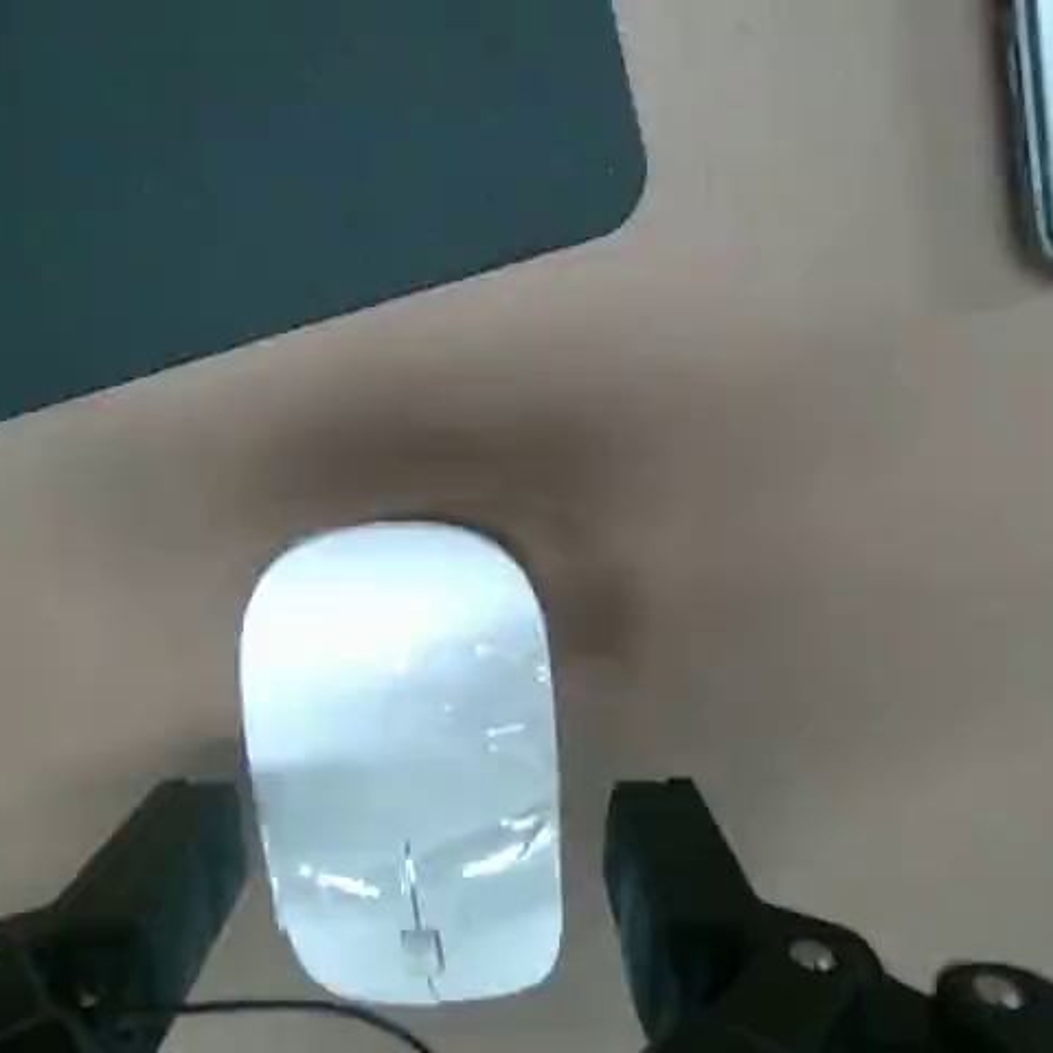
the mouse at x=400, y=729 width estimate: 0.057 m
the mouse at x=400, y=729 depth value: 0.154 m
